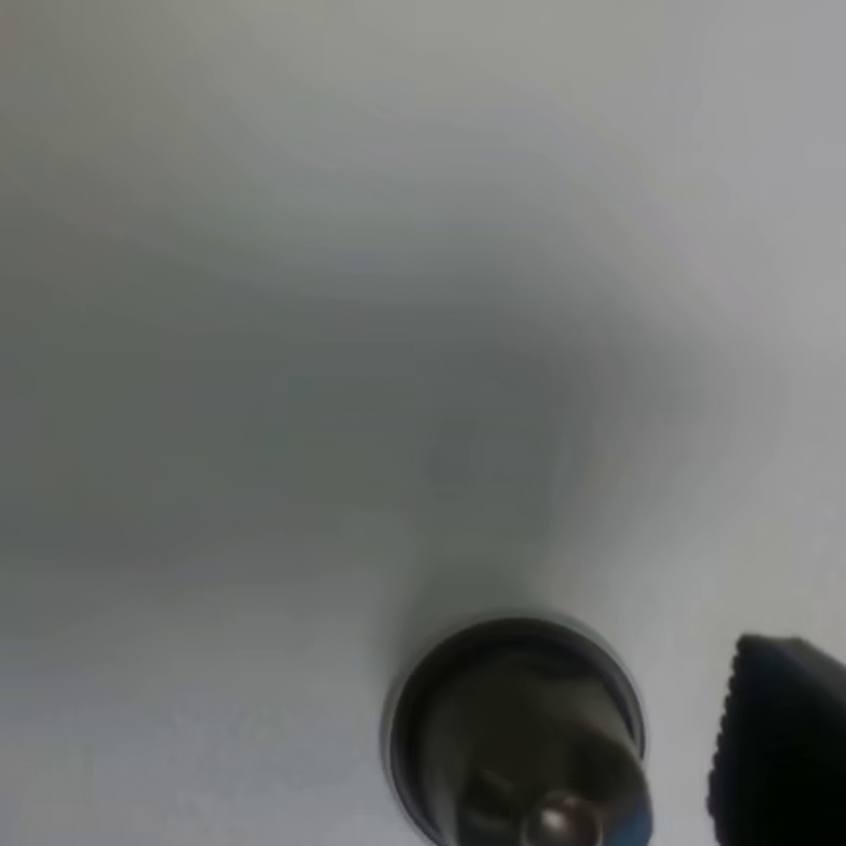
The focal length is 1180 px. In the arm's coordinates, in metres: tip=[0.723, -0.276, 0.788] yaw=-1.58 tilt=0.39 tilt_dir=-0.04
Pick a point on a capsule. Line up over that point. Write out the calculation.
Capsule: pixel (521, 760)
Spot straight below the gripper: (312, 646)
Gap right in the image: about 0.022 m
Gap up in the image: about -0.007 m
Image right, in the arm's axes = (cos(yaw), sin(yaw)) = (cos(-1.58), sin(-1.58)) = (-0.009, -1.000)
Image up, in the arm's axes = (-sin(yaw), cos(yaw)) = (1.000, -0.009)
Move = gap right * image right + gap up * image up = 0.022 * (-0.009, -1.000) + (-0.007) * (1.000, -0.009) = (-0.007, -0.022) m
Target = tip + move = (0.723, -0.276) + (-0.007, -0.022) = (0.716, -0.298) m
Length of the move = sqrt((-0.007)^2 + (-0.022)^2) = 0.023 m
Lined up before moving (within 0.02 m)? 0.023 >= 0.02, so no
